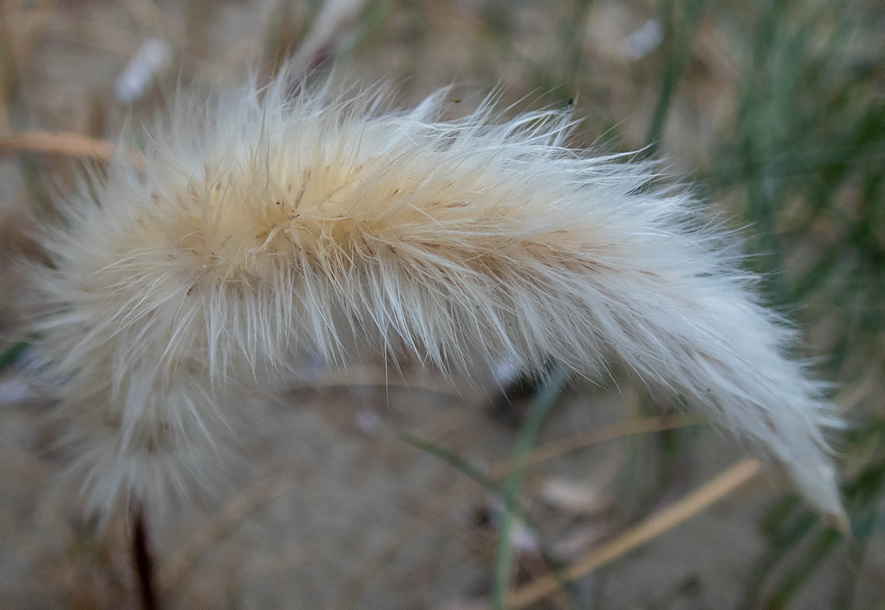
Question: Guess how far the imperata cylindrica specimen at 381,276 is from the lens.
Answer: 78 mm

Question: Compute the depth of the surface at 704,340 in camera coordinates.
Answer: 74 mm

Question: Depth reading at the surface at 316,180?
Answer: 79 mm

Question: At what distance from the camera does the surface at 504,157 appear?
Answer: 81 mm

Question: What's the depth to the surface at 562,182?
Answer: 79 mm

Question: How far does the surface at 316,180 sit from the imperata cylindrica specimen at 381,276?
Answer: 14 mm

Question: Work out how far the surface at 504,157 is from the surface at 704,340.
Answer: 31 mm

